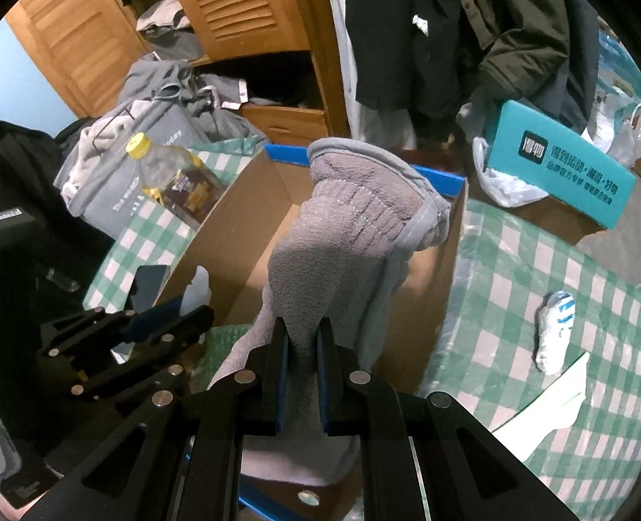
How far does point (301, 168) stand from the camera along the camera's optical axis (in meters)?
0.29

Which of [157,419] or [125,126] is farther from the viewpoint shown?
[125,126]

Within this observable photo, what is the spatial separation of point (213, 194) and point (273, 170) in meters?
0.09

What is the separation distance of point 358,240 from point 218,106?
0.96m

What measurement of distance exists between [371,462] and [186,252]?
0.24 metres

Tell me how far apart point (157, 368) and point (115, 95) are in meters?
1.17

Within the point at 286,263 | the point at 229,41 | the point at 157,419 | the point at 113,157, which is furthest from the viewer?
the point at 229,41

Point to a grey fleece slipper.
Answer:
[348,223]

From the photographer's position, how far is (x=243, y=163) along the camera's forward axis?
422 millimetres

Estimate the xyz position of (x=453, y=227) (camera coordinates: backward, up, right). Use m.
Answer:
(-0.220, 0.030, 0.122)

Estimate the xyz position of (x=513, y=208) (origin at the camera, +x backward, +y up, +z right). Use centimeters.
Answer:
(-40.3, 9.8, 37.1)

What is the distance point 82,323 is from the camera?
0.11 metres

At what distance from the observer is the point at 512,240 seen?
10.75 inches

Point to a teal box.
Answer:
(559, 171)

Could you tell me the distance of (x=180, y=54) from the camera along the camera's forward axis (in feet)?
2.23

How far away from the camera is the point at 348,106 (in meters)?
0.60

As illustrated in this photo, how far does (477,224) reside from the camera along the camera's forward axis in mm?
288

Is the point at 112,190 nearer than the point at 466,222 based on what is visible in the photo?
No

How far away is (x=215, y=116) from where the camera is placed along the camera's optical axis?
782 millimetres
